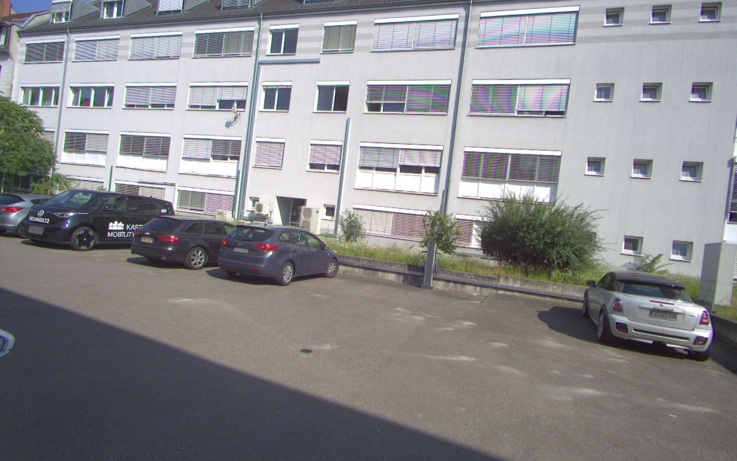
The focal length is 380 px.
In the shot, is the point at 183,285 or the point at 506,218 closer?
the point at 183,285

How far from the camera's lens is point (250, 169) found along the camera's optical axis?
70.4ft

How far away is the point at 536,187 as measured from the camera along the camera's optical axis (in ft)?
55.5

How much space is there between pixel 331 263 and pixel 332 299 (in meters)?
3.60

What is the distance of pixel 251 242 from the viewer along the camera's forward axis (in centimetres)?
916

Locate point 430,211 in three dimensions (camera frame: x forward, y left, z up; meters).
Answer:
(16.20, -2.59, 1.19)

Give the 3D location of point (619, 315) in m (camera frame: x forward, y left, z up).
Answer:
(7.11, -4.68, -1.35)

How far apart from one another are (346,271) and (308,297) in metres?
5.25

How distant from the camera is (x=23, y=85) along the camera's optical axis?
1098 inches

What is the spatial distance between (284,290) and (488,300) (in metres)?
5.76

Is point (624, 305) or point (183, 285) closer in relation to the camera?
point (624, 305)

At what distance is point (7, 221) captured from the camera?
12.3m

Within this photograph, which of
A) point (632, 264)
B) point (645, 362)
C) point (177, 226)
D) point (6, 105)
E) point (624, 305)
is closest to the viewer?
point (645, 362)

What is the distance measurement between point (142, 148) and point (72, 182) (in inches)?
187

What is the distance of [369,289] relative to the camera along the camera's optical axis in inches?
427

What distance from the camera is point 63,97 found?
26.4m

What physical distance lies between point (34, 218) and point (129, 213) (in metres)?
2.50

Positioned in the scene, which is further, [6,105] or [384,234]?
[6,105]

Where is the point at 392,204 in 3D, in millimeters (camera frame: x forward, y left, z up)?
(18831, -1105, 1746)

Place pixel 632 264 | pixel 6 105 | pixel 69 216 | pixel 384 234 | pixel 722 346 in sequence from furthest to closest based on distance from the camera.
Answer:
pixel 6 105, pixel 384 234, pixel 632 264, pixel 69 216, pixel 722 346

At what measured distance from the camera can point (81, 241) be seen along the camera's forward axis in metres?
11.7

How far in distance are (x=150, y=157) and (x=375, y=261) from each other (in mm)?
18637

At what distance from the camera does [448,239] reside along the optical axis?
50.9 feet
